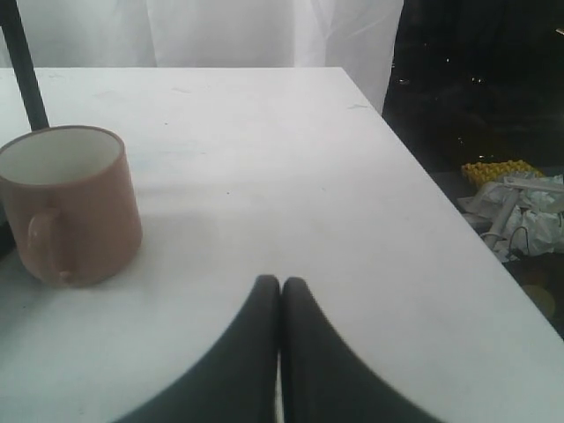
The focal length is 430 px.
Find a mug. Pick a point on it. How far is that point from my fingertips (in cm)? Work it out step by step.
Where the fingertips would meet: at (278, 309), depth: about 12.0 cm
Mug: at (70, 204), depth: about 28.4 cm
Ahead = object depth - fingertip depth = 28.4 - 12.0 = 16.4 cm
Right of the fingertips: about -13.6 cm
Down from the fingertips: about -2.5 cm
Distance = sqrt(ahead^2 + right^2 + down^2) = sqrt(16.4^2 + (-13.6)^2 + (-2.5)^2) = 21.5 cm
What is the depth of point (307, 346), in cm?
8.2
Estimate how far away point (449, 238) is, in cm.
40.2
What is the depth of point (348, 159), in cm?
51.1
